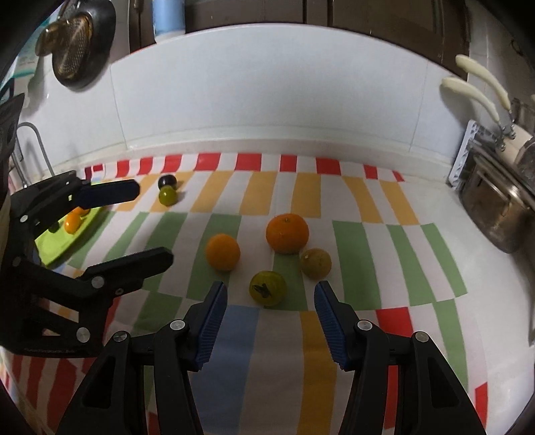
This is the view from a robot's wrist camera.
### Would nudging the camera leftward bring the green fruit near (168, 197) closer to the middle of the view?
Yes.

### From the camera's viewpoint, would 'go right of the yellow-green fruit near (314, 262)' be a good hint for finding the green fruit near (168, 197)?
No.

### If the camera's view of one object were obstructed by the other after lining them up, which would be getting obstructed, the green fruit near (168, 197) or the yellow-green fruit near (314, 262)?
The green fruit.

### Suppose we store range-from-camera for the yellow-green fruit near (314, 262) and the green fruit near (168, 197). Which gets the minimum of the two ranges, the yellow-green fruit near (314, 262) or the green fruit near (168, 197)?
The yellow-green fruit.

